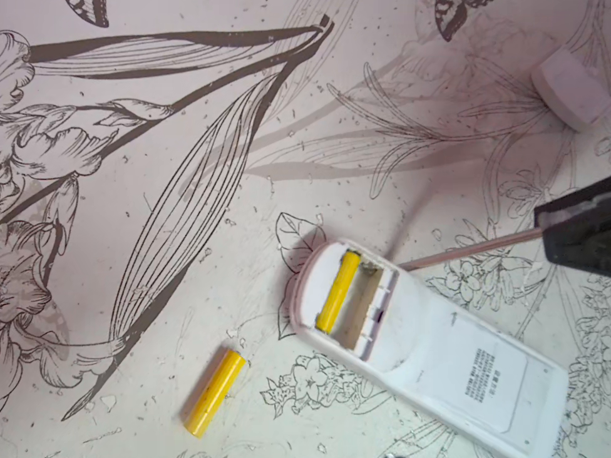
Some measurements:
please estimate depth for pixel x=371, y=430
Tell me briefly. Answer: The range from the camera to pixel x=371, y=430 is 24.1 centimetres.
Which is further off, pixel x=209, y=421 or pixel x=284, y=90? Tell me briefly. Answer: Looking at pixel x=209, y=421 and pixel x=284, y=90, the one further back is pixel x=284, y=90.
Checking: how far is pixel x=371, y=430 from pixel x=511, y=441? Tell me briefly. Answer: The direct distance between pixel x=371, y=430 and pixel x=511, y=441 works out to 6.9 centimetres.
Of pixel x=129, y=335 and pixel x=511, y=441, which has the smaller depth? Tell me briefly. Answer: Pixel x=129, y=335 and pixel x=511, y=441 differ in depth, and the closer of them is pixel x=129, y=335.
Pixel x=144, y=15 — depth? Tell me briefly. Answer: From where the picture was taken, pixel x=144, y=15 is about 24.8 centimetres away.
